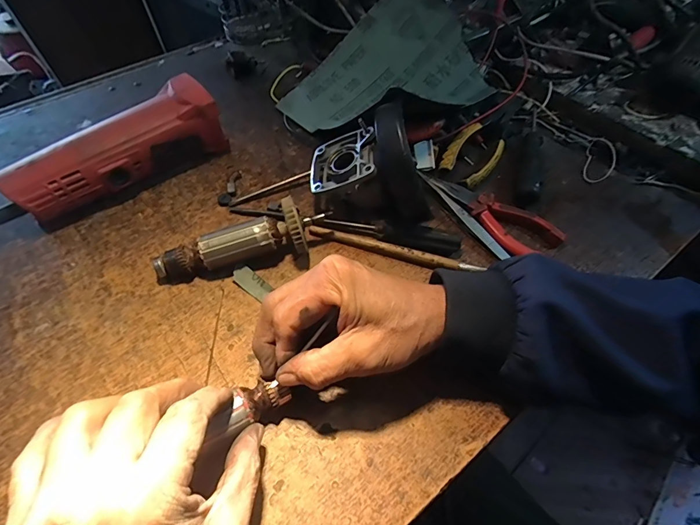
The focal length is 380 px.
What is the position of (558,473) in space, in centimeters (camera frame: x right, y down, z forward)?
(54.1, 54.7, 99.1)

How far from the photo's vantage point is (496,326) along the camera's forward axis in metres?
0.244

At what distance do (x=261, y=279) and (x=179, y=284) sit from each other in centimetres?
7.2

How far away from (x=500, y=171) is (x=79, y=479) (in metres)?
0.430

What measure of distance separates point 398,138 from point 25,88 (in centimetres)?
219.2

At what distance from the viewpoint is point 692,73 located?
16.49 inches

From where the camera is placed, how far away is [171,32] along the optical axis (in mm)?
967

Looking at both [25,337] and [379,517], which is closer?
[379,517]

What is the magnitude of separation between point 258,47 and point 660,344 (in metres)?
0.599

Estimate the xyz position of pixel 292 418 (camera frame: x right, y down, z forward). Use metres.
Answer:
(-0.041, 0.112, 0.275)

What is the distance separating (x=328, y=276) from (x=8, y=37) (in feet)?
8.262

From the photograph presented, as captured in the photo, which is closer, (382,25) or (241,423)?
(241,423)

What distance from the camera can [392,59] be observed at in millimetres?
478

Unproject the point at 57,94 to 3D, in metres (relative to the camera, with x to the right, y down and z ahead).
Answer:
(-0.394, -0.227, 0.515)

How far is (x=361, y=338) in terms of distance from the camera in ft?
0.774

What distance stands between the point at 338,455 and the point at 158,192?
0.312m

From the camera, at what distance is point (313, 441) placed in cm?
26.8

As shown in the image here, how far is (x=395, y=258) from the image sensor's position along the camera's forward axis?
355 mm

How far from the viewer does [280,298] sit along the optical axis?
261mm

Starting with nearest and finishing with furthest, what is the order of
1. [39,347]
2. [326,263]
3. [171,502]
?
[171,502]
[326,263]
[39,347]

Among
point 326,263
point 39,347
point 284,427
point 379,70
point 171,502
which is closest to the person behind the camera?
point 171,502

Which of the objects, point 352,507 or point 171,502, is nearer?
point 171,502

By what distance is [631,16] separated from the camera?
0.550 metres
